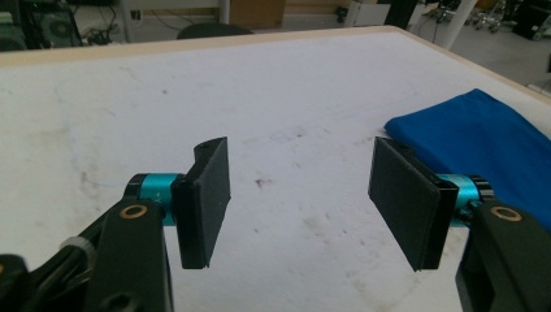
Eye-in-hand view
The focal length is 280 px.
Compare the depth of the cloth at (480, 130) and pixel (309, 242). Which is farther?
cloth at (480, 130)
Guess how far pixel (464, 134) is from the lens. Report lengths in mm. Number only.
314
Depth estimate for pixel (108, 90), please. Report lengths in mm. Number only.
285
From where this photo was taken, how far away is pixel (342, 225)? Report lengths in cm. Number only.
20.6
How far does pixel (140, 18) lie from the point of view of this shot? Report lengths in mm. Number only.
2057
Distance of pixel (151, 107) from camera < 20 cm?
No
